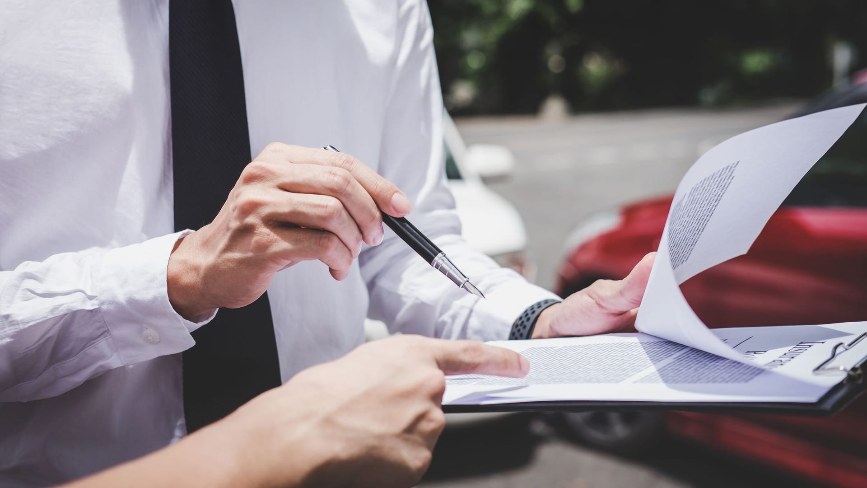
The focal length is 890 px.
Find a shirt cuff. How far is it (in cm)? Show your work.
Position in the image: (142, 301)
Opposite edges: (128, 246), (156, 357)
Size in pixels = sqrt((156 - 128)^2 + (357 - 246)^2) = 114 px
Real size: about 6.6 cm
Depth = focal length * real size / size in pixels = 890 * 6.6 / 114 = 51.5 cm
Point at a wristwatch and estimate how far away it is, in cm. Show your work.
Position in the image: (530, 320)
Opposite edges: (510, 340), (551, 298)
Size in pixels = sqrt((551 - 510)^2 + (340 - 298)^2) = 59 px
Real size: about 4.0 cm
Depth = focal length * real size / size in pixels = 890 * 4.0 / 59 = 60.3 cm
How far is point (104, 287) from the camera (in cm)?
51.1
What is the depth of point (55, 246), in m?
0.533
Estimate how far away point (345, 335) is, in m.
0.615
